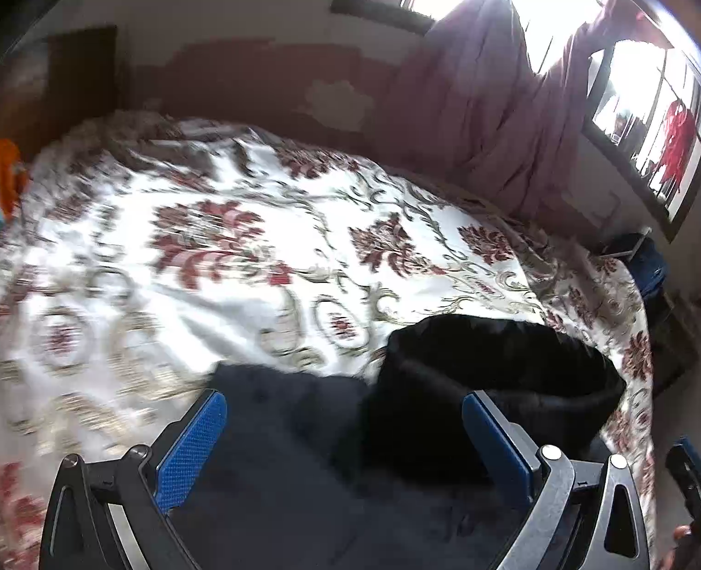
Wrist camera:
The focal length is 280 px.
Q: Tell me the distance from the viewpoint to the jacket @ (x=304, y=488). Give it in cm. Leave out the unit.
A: 13.4
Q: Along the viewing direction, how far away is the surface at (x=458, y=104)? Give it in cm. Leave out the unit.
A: 66.7
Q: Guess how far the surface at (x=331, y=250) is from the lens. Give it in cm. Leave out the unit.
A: 37.4
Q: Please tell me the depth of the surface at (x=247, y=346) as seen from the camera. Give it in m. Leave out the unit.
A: 0.226
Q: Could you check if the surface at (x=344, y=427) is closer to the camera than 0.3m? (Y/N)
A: Y
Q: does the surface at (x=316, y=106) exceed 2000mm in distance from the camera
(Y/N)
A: N
